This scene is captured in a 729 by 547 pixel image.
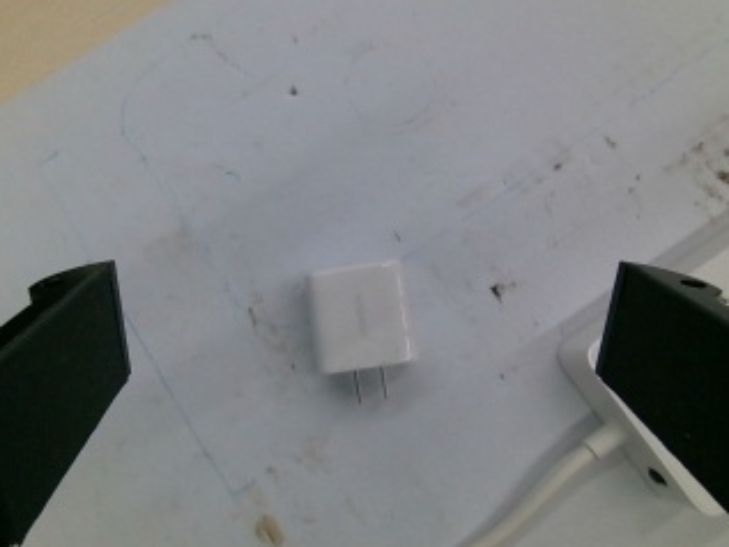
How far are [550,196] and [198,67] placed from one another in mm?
209

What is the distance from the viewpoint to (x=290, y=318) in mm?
257

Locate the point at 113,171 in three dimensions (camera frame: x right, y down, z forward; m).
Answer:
(-0.140, -0.057, 0.267)

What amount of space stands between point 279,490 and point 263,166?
16.9 cm

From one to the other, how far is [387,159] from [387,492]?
0.563 feet

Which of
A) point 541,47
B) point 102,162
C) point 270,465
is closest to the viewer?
point 270,465

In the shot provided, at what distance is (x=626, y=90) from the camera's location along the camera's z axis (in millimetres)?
286

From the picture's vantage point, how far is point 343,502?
0.797ft

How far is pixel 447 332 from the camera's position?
0.851 ft

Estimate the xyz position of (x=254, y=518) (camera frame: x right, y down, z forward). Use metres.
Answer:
(-0.054, 0.120, 0.239)

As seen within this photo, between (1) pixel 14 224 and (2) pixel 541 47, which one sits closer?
(1) pixel 14 224

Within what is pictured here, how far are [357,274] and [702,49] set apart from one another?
0.233 meters

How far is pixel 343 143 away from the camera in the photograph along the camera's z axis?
0.275 meters

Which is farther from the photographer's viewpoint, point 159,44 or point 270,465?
point 159,44

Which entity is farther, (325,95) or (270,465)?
(325,95)

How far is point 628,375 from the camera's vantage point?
9.8cm

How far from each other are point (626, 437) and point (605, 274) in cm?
8.0

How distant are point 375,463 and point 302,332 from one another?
0.243 feet

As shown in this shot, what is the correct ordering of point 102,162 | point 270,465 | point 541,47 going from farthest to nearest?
point 541,47, point 102,162, point 270,465

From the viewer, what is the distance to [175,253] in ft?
0.854

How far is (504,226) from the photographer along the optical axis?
0.270 meters

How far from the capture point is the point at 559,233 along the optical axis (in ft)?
0.888

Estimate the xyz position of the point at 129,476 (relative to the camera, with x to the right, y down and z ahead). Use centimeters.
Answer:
(-11.8, 10.2, 24.0)
